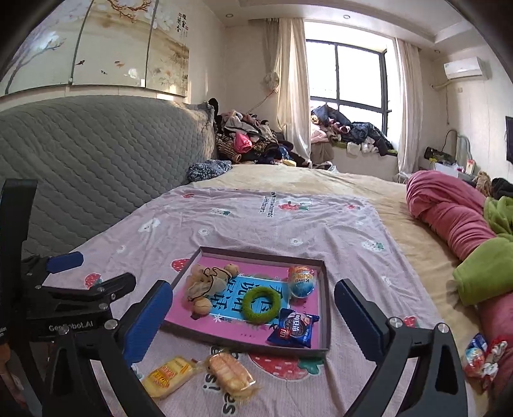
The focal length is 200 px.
Question: Edge to edge, how wide is the green scrunchie at (253, 317)? No need to be exact. Answer in a sentence.
Answer: The real-world width of the green scrunchie at (253, 317) is close to 69 mm.

Question: Which is farther out, the grey quilted headboard at (100, 155) or the blue snack packet at (292, 332)? Answer in a sentence.
Answer: Looking at the grey quilted headboard at (100, 155) and the blue snack packet at (292, 332), the one further back is the grey quilted headboard.

Question: What is the distance between the camera and the green scrunchie at (253, 317)? No need to be exact. Answer in a sentence.
Answer: Measured from the camera, the green scrunchie at (253, 317) is 311 mm away.

